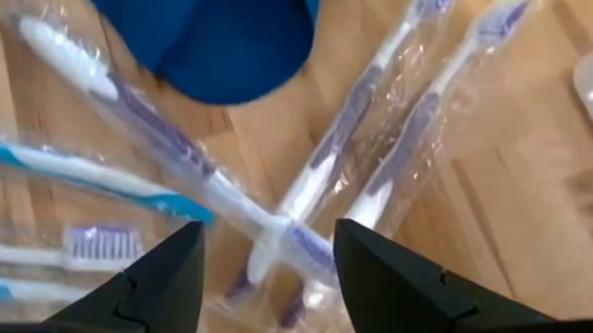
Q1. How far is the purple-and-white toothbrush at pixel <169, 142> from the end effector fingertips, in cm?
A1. 7.6 cm

